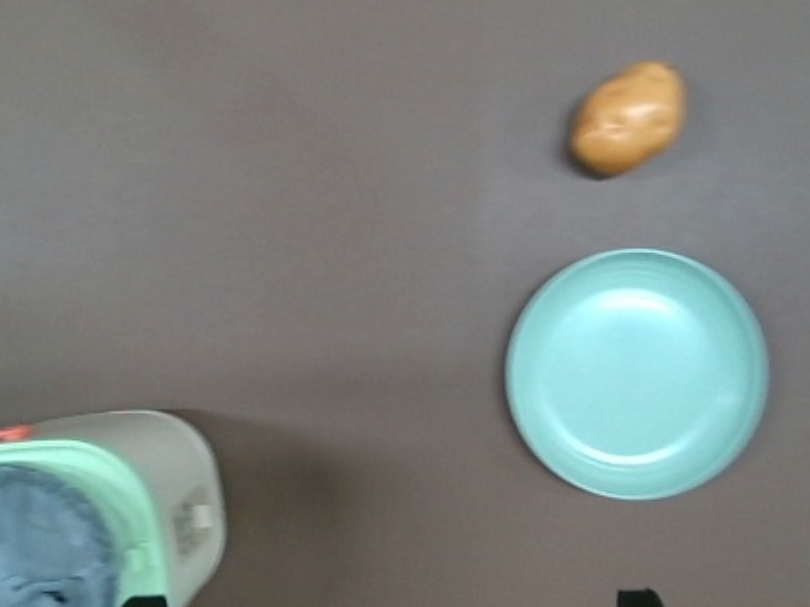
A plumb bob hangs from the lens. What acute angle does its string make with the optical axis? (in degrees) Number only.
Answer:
6
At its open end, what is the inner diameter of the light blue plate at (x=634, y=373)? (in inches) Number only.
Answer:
7.3
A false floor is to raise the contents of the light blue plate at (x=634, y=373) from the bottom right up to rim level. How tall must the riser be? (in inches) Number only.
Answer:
0.5
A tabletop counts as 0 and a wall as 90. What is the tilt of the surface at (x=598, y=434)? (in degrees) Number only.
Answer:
2
